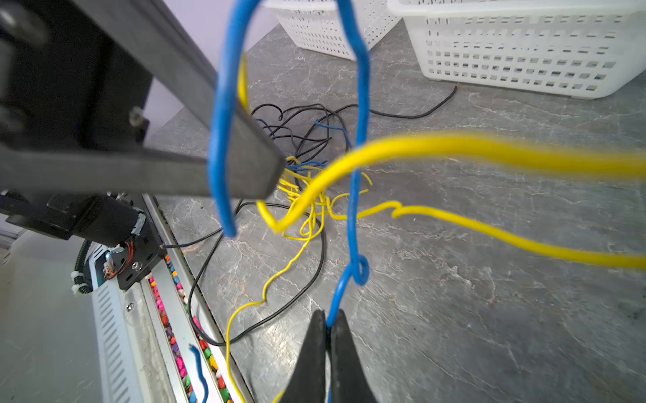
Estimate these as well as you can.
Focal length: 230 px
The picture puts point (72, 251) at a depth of 15.9 in.
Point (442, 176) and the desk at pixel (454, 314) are 5.1 in apart.
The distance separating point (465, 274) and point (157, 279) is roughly 14.8 in.
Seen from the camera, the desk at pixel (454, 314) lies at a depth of 7.3 in.
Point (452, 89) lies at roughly 11.9 in from the camera.
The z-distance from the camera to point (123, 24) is 2.0 in.
